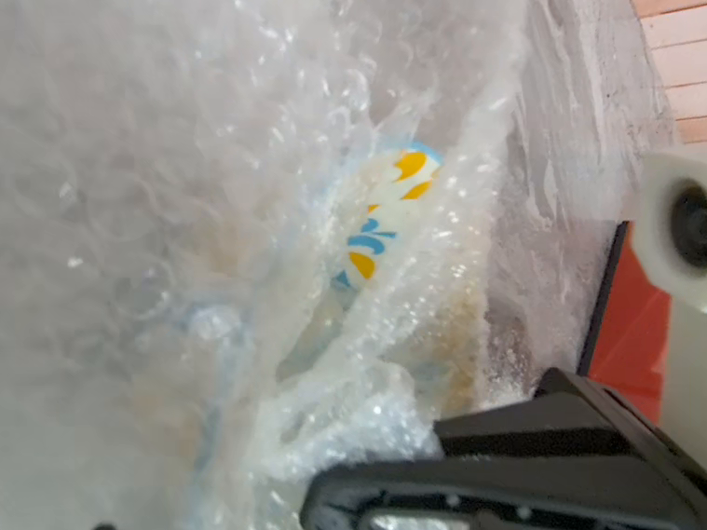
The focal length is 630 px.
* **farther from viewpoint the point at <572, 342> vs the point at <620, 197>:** point at <620, 197>
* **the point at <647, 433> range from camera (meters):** 0.180
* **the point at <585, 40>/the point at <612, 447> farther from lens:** point at <585, 40>
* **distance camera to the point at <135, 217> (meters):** 0.158
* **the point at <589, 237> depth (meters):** 0.458
